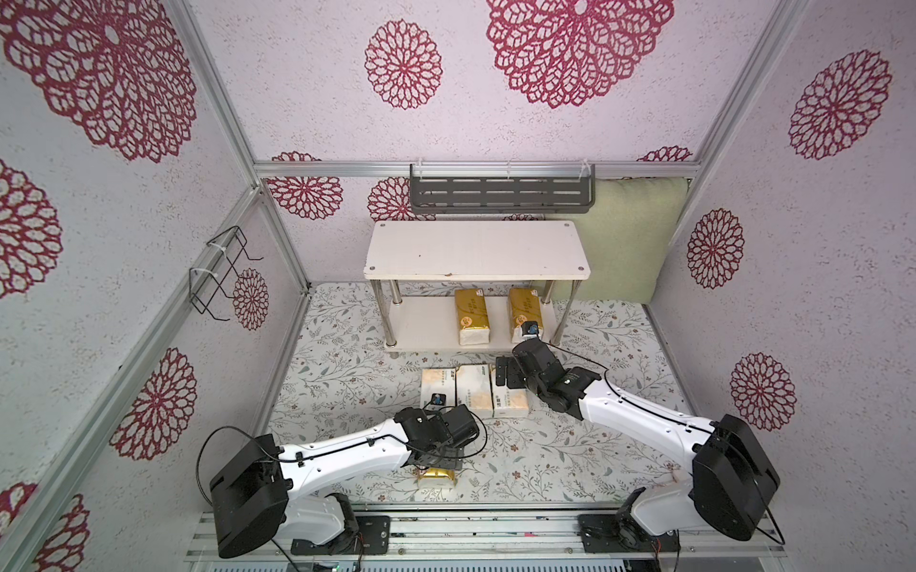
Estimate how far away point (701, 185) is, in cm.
96.7
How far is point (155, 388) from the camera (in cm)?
66.5
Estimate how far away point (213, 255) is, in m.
0.78
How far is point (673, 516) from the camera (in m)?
0.56
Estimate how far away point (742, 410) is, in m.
0.85
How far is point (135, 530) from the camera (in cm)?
62.4
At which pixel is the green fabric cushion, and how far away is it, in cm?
(627, 234), 99.9 cm
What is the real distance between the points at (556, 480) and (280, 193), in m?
1.06
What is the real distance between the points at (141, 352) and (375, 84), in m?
0.72
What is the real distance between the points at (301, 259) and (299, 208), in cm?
20.6
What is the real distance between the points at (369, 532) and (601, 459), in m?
0.56
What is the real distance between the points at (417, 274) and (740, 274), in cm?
77.7
